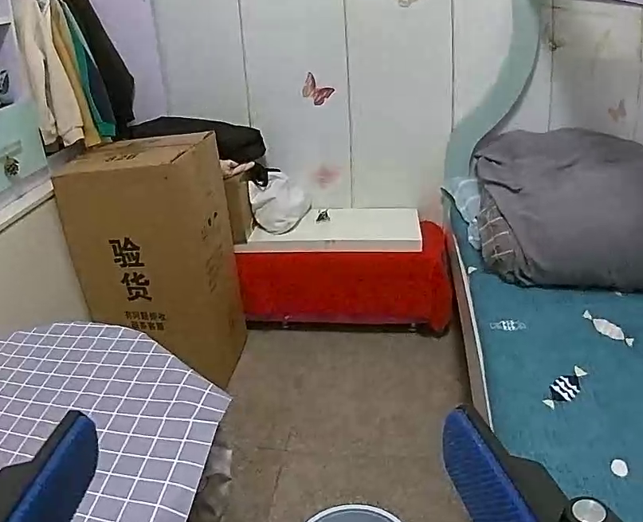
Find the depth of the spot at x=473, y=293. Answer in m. Its depth is about 1.354m.
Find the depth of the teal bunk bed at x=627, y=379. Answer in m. Its depth is about 0.965m.
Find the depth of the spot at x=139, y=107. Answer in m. Its depth is about 1.839m.
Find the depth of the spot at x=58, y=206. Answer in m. Its depth is about 1.356m.
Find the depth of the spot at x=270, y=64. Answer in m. Its depth is about 1.797m.
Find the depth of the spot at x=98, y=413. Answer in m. Its depth is about 0.598m.
